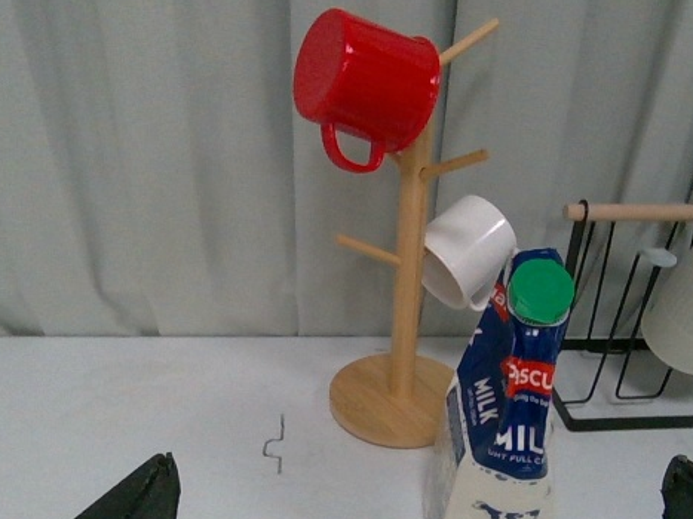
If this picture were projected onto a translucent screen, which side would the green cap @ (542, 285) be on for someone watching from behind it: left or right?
Left.
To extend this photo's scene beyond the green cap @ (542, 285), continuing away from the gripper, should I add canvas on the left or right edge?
Right.
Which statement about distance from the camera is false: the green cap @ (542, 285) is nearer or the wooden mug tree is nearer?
The wooden mug tree is nearer.
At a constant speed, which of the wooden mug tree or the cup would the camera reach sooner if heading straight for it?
The cup.
